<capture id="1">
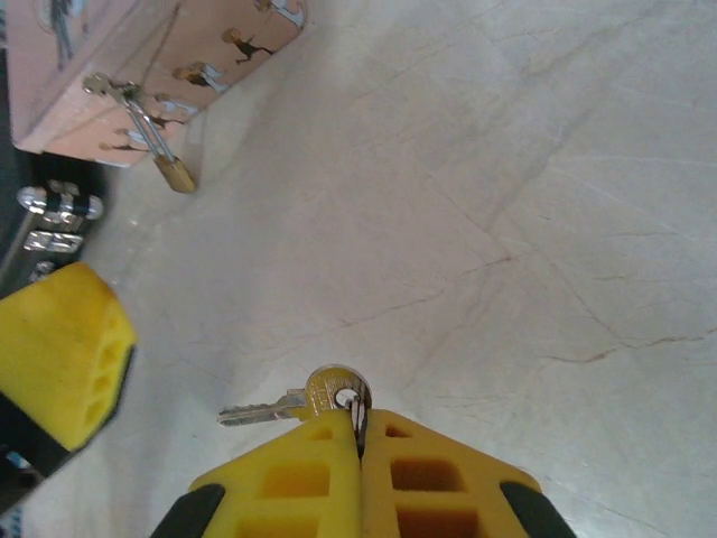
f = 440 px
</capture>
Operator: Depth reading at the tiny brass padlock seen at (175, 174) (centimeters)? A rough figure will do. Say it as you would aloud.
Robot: thirty-two centimetres
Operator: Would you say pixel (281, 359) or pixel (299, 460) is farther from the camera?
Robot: pixel (281, 359)
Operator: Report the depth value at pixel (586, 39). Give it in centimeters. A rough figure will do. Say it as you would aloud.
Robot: eighteen centimetres
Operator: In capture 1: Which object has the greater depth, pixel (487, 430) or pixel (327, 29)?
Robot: pixel (327, 29)
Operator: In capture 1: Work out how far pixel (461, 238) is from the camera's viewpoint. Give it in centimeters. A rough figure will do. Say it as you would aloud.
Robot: twenty-one centimetres
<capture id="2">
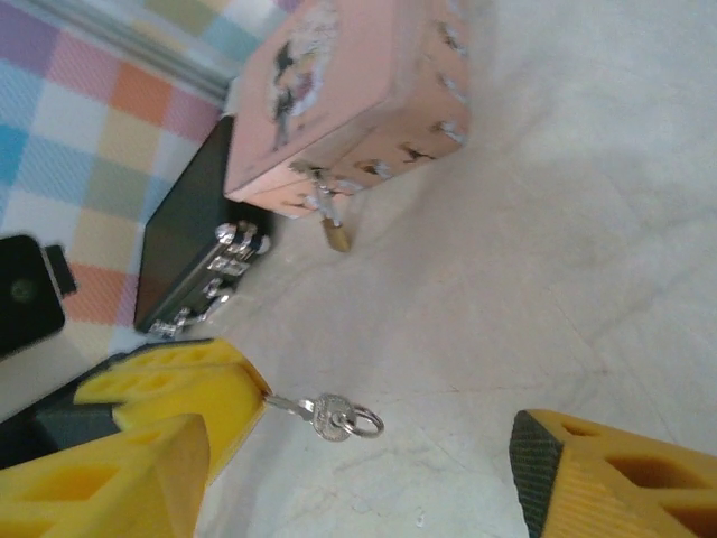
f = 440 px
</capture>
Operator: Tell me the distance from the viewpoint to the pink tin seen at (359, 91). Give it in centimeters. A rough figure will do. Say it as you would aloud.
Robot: thirty-two centimetres
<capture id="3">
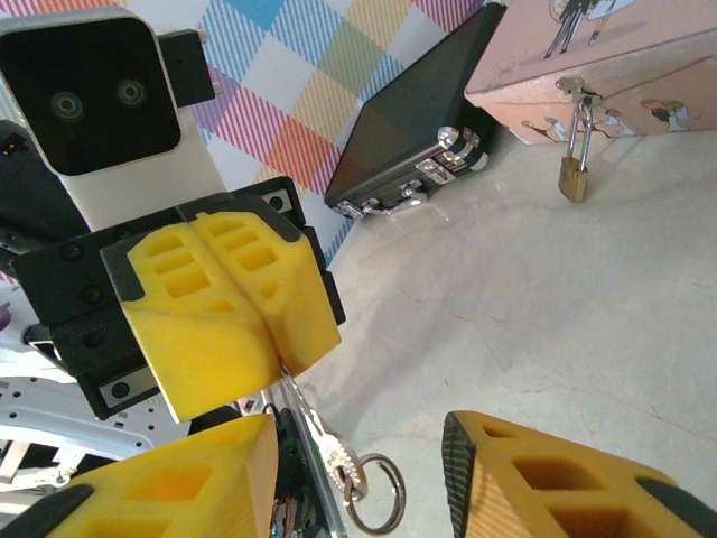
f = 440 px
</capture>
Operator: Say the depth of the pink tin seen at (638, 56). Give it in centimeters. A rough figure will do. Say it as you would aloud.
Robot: twenty-six centimetres
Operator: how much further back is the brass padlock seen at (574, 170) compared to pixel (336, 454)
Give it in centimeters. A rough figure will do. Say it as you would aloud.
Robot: twenty-five centimetres
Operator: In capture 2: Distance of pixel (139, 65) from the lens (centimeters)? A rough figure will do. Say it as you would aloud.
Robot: seventy-five centimetres
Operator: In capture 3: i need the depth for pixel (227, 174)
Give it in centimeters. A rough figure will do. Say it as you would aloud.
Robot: seventy-one centimetres
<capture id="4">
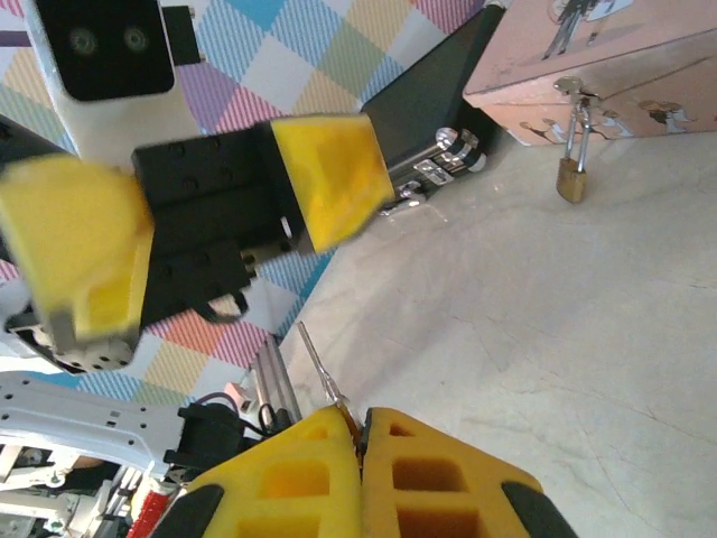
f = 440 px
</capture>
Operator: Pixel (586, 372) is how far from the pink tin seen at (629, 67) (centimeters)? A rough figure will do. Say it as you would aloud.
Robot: nineteen centimetres
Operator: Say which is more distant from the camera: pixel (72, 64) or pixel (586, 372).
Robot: pixel (586, 372)
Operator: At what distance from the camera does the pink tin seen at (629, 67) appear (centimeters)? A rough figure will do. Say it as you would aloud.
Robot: twenty-seven centimetres
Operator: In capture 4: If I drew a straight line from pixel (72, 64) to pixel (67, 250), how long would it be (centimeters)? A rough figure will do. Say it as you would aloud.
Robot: nine centimetres
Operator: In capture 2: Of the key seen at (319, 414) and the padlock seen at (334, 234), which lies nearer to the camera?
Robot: the key
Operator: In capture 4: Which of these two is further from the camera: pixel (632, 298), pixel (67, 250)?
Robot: pixel (632, 298)
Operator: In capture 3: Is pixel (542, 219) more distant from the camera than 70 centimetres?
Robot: no
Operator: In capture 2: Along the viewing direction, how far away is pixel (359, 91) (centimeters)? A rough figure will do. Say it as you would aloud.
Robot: thirty-two centimetres
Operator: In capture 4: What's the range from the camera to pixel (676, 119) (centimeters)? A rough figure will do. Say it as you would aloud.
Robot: twenty-nine centimetres
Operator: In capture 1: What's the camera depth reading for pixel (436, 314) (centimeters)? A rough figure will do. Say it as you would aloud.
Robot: twenty-two centimetres
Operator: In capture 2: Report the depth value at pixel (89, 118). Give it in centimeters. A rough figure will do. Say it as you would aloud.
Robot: seventy centimetres
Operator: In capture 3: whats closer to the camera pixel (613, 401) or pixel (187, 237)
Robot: pixel (187, 237)
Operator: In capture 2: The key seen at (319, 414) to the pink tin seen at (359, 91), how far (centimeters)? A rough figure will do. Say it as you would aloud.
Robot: twenty-five centimetres
